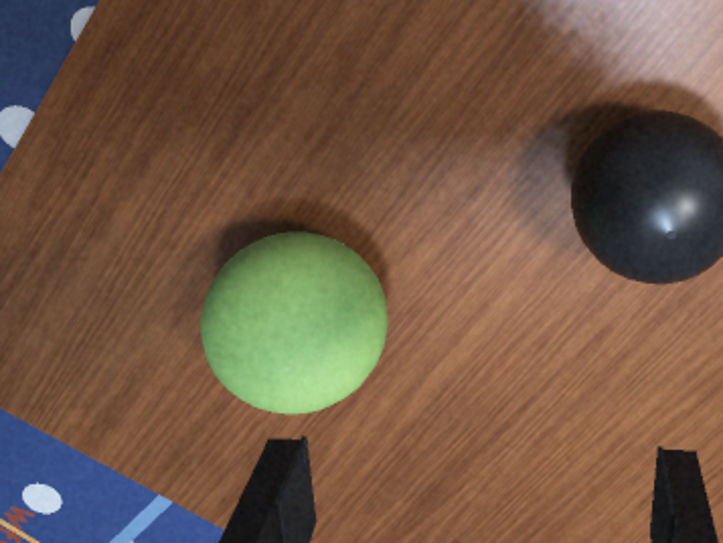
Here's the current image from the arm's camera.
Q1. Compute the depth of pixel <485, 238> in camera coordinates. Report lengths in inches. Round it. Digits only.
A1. 12

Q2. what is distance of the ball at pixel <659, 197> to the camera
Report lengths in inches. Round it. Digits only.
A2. 9

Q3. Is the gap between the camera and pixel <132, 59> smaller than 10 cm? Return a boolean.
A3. False

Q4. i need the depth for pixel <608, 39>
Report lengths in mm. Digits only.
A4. 263

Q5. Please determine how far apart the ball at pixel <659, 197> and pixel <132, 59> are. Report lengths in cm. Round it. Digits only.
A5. 18

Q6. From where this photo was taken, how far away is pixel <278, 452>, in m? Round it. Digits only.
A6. 0.15

